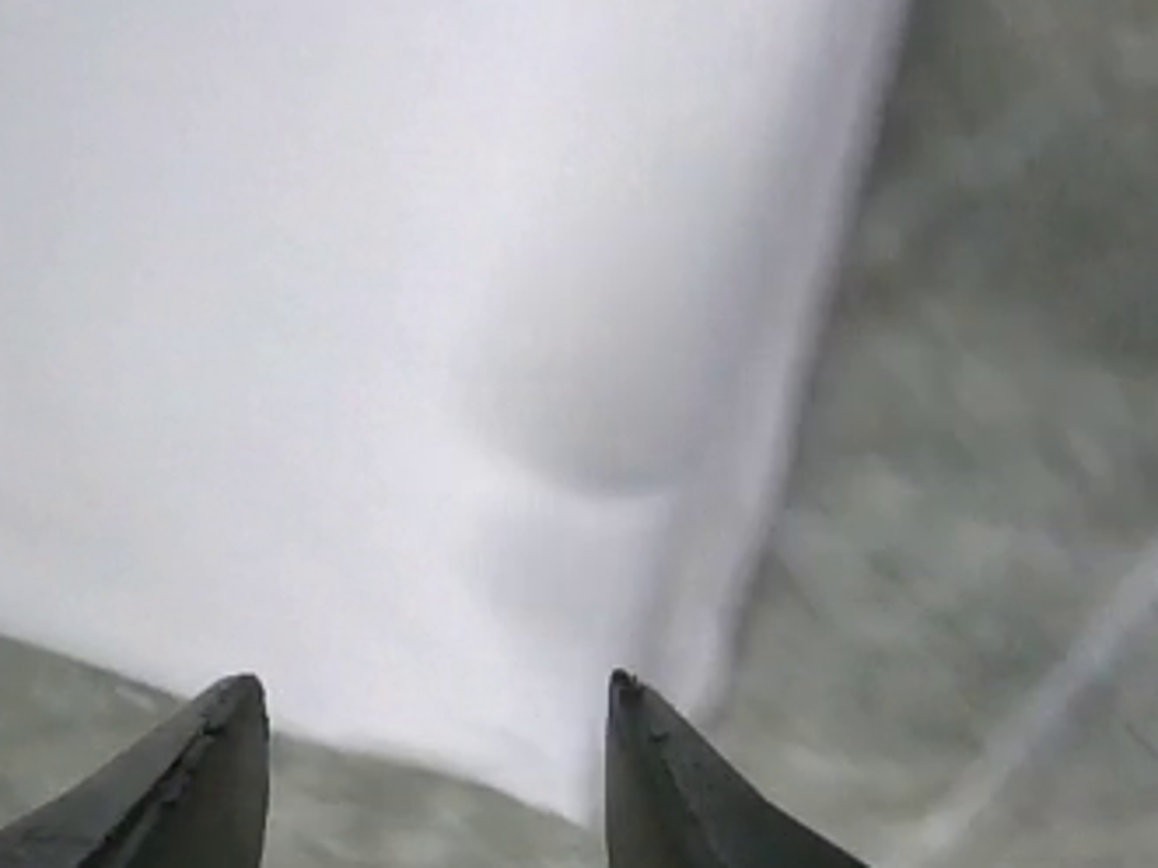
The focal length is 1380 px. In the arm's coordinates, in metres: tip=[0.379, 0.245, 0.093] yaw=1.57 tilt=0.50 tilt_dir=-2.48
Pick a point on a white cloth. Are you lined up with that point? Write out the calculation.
White cloth: pixel (176, 197)
Where the gripper would land: (546, 532)
Gap right in the picture ≈ -0.053 m
Gap up in the picture ≈ 0.042 m
Picture right, in the arm's axes = (cos(yaw), sin(yaw)) = (cos(1.57), sin(1.57)) = (0.001, 1.000)
Picture up, in the arm's axes = (-sin(yaw), cos(yaw)) = (-1.000, 0.001)
Move = gap right × picture right + gap up × picture up = -0.053 × (0.001, 1.000) + 0.042 × (-1.000, 0.001) = (-0.042, -0.053) m
Target = tip + move = (0.379, 0.245) + (-0.042, -0.053) = (0.337, 0.192) m
Distance to move = √((-0.042)² + (-0.053)²) = 0.068 m
Lined up (within 0.02 m)? 0.068 ≥ 0.02, so no
